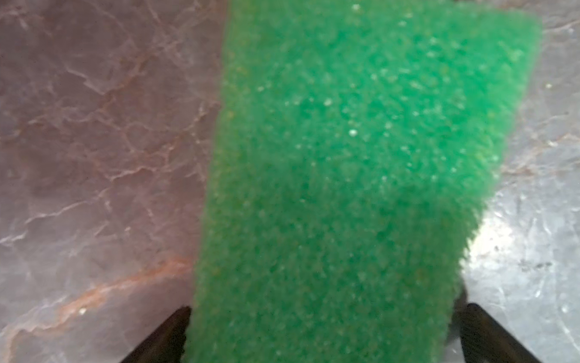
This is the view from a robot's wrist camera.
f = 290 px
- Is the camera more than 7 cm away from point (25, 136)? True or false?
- true
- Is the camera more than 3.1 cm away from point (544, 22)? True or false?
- true
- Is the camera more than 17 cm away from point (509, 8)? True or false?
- false
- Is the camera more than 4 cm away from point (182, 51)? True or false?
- true
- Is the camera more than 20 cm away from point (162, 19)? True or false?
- false
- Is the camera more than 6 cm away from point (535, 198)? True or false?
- true
